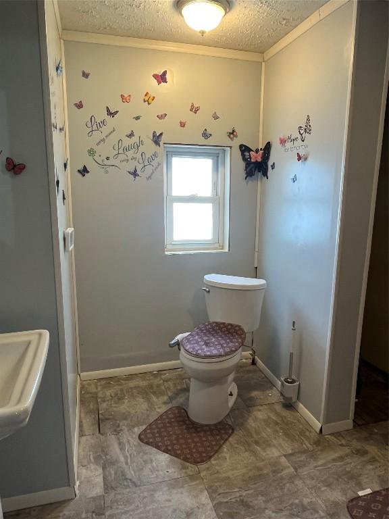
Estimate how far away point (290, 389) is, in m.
2.20
